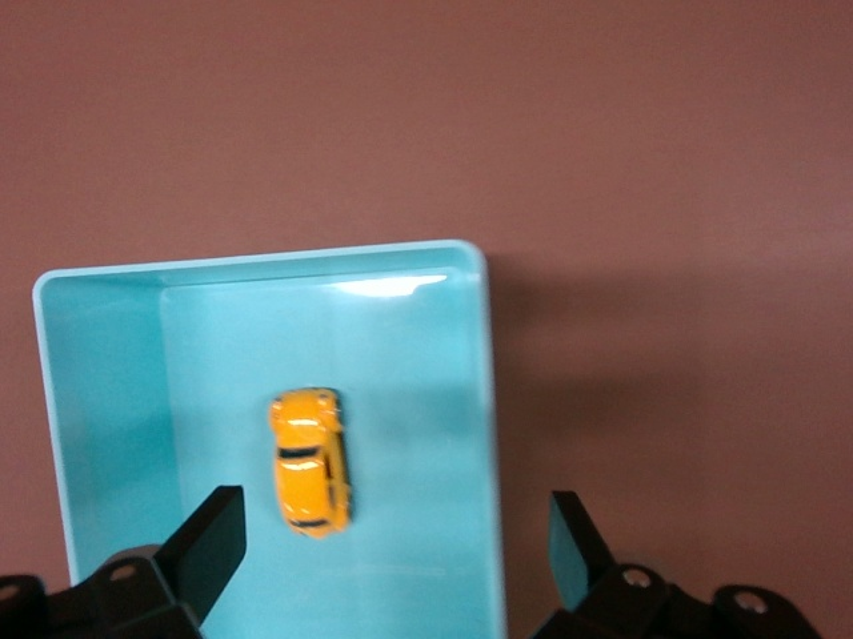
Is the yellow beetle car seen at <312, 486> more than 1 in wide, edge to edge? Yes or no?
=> yes
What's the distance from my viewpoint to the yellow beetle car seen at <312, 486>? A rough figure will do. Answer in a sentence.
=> The yellow beetle car seen at <312, 486> sits about 13 in away.
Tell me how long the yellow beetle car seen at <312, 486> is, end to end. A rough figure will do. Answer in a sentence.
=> I make the yellow beetle car seen at <312, 486> about 4 in.
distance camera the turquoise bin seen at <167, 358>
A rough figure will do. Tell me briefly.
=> Roughly 15 in from the viewpoint.
